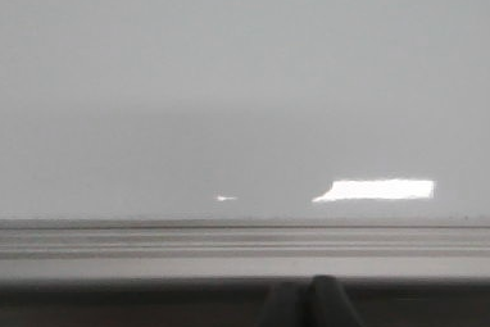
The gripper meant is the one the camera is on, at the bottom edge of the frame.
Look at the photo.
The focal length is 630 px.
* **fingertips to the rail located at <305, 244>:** 2.8 in
